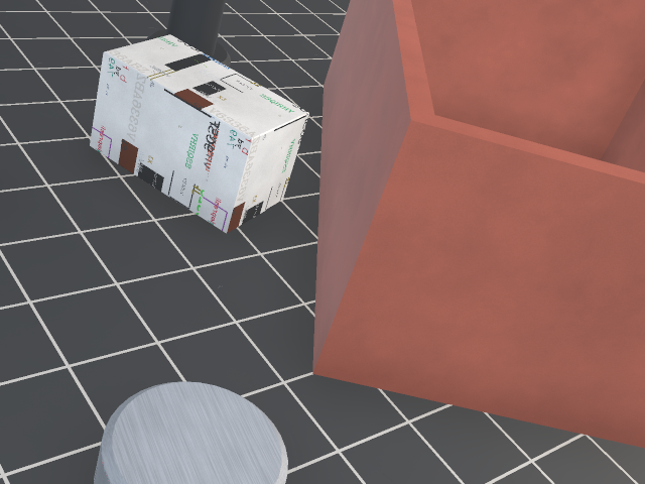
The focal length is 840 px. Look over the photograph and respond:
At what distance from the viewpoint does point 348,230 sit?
1.603 ft

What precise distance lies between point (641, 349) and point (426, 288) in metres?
0.13

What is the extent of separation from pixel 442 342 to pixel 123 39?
459 millimetres

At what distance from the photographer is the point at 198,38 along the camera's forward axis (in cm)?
69.2

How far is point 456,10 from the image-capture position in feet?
2.49

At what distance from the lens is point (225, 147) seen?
21.53 inches

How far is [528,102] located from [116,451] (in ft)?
1.89

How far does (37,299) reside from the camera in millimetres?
474

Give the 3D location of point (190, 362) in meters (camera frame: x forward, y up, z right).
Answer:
(0.468, -0.067, -0.073)

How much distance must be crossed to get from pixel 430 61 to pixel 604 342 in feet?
1.29

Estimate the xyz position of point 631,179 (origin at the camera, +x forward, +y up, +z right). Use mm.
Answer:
(412, 30, 151)

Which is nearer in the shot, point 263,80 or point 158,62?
point 158,62

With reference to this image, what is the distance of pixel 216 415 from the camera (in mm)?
396

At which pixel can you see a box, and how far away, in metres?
(196, 129), 0.554 metres

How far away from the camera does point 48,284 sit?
486 mm

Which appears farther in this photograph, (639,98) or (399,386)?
(639,98)

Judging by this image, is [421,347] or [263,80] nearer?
[421,347]

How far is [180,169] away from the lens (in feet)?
1.89
